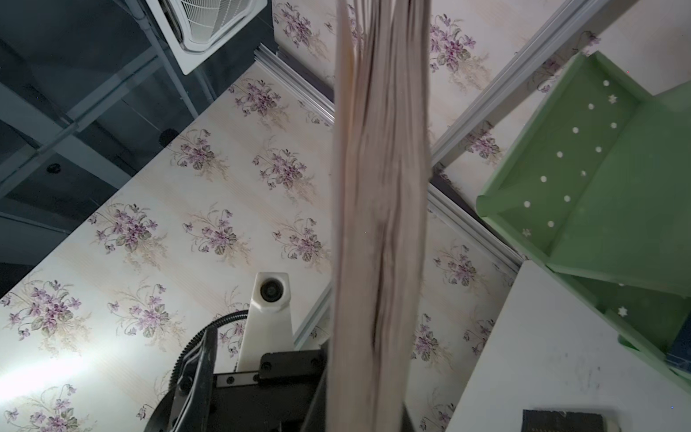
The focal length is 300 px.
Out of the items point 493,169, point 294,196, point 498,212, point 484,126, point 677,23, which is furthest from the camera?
point 294,196

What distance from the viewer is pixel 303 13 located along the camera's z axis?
0.73 metres

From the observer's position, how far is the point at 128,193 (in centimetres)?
74.3

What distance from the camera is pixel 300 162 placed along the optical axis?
2.738ft

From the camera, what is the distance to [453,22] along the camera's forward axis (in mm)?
518

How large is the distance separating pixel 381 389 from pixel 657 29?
543 mm

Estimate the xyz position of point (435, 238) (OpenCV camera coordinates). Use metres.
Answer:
(0.261, 0.061, 0.853)

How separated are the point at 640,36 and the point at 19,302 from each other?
118.3 centimetres

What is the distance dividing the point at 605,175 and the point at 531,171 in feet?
0.24

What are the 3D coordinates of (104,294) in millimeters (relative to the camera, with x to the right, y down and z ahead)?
(-540, 164, 690)

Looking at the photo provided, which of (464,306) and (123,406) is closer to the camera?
(123,406)

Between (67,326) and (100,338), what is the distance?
0.227 feet

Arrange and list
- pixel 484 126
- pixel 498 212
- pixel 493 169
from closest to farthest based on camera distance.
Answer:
pixel 498 212, pixel 484 126, pixel 493 169

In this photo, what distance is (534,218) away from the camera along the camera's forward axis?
27.9 cm

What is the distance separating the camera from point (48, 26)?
2.14 metres

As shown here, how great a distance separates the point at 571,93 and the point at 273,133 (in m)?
0.71

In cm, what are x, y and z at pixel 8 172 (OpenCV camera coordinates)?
(-224.2, -27.8, 204.0)

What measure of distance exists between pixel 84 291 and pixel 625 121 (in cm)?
98.0

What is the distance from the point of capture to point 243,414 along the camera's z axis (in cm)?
22.2

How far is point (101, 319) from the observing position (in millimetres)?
679

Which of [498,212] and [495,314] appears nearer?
[498,212]

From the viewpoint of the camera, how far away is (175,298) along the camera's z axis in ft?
2.35

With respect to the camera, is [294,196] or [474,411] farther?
[294,196]
